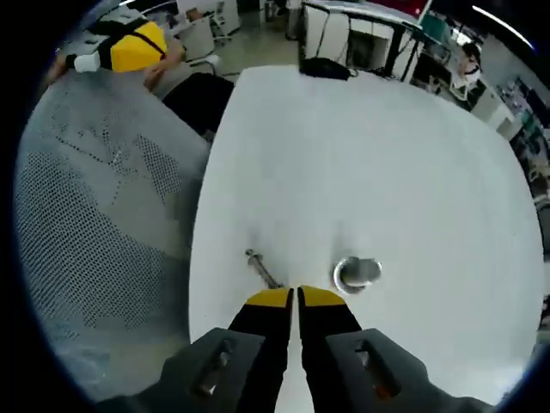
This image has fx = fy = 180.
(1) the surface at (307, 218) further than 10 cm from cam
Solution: Yes.
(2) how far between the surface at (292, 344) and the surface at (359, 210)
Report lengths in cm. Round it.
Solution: 17 cm.
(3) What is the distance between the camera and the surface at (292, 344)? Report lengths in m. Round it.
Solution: 0.14 m.
